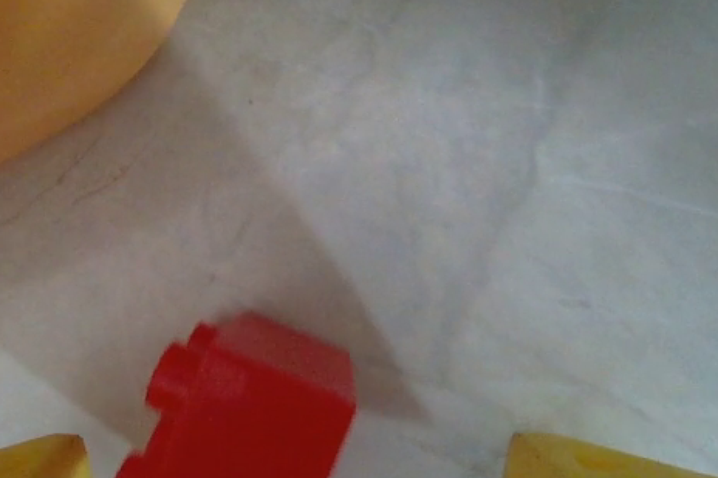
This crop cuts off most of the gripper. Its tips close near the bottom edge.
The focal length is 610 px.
Your fingertips get to the red brick if you move the hand 0.7 cm left, 1.7 cm up and 1.5 cm back.
